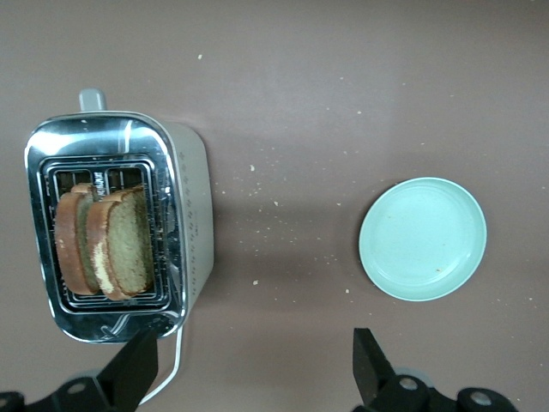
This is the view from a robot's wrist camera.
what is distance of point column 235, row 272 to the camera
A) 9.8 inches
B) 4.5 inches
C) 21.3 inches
C
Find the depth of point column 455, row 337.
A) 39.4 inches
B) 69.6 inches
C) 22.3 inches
C
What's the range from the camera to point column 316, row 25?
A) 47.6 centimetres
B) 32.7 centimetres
A
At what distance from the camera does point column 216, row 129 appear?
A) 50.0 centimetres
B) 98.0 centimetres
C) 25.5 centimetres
A
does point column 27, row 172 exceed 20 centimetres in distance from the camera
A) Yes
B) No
A
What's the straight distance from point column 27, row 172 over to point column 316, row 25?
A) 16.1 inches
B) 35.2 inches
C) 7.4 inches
A
